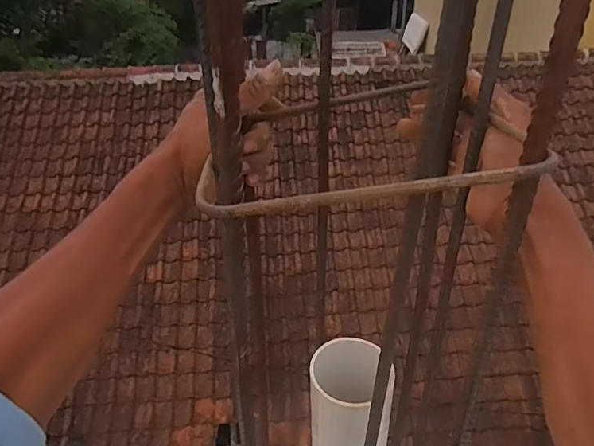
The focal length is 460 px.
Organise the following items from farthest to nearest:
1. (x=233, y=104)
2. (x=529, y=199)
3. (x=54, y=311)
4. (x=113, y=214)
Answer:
(x=113, y=214), (x=54, y=311), (x=529, y=199), (x=233, y=104)

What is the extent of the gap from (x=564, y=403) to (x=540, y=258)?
0.297 feet

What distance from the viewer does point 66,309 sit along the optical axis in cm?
31.0

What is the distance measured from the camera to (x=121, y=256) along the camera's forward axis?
1.124 feet

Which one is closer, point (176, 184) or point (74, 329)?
point (74, 329)

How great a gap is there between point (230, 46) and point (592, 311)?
0.844 feet

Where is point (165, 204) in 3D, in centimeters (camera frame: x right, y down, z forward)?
(-10.4, -1.5, 36.6)

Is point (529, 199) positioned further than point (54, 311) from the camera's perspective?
No

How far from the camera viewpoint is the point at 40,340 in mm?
298

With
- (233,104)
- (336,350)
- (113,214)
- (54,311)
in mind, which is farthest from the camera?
(336,350)

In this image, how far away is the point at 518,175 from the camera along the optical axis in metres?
0.251

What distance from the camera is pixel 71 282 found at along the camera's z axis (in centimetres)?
31.4

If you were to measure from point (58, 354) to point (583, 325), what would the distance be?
331 millimetres

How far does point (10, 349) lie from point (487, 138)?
1.180 ft

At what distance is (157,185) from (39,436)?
18.8cm

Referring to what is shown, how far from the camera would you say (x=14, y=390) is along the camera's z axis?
286mm

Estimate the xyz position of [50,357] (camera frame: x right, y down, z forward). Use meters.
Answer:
(-0.160, 0.087, 0.302)

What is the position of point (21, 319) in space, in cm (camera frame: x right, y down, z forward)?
(-17.3, 6.1, 29.3)

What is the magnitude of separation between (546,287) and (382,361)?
0.122m

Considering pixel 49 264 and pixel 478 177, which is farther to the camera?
pixel 49 264

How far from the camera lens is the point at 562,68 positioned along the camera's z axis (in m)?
0.237

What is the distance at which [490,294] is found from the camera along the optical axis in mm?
313

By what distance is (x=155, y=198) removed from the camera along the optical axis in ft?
1.180
